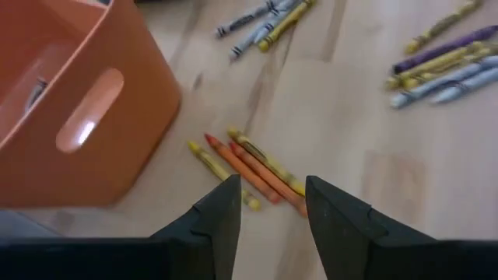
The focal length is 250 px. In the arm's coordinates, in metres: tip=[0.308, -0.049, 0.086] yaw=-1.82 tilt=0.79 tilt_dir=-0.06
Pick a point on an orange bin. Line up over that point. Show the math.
Orange bin: at (71, 102)
Going straight down, the gripper lands at: (288, 215)
Offset right in the image ~ -0.114 m
Offset up in the image ~ 0.054 m
Image right, in the arm's axes = (cos(yaw), sin(yaw)) = (cos(-1.82), sin(-1.82)) = (-0.247, -0.969)
Image up, in the arm's axes = (-sin(yaw), cos(yaw)) = (0.969, -0.247)
Move = offset right * image right + offset up * image up = -0.114 * (-0.247, -0.969) + 0.054 * (0.969, -0.247) = (0.080, 0.097) m
Goal = tip + move = (0.308, -0.049) + (0.080, 0.097) = (0.388, 0.048) m
Distance to move = sqrt(0.080**2 + 0.097**2) = 0.126 m
Already lined up (within 0.02 m)? 0.126 >= 0.02, so no
